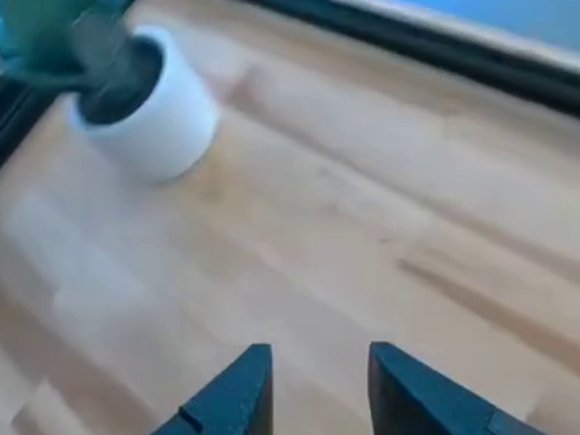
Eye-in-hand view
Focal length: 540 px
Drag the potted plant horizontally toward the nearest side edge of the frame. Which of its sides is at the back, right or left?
Right.

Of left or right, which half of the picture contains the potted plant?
Left.

